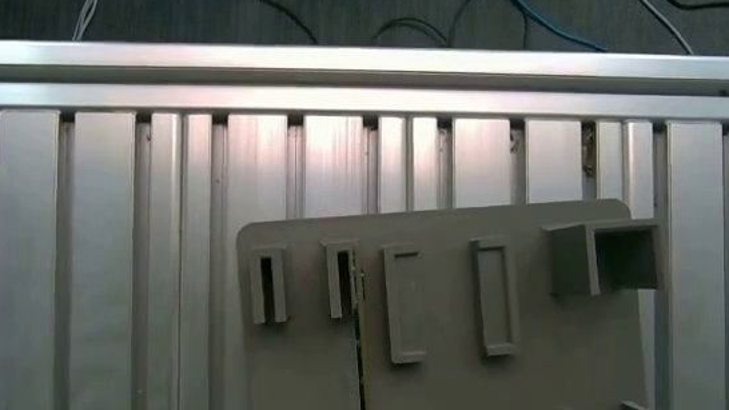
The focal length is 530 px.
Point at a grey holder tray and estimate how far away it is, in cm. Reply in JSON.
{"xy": [504, 339], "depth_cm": 26.4}
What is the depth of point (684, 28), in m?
1.178
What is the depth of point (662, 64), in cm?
28.8
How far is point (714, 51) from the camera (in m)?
1.181
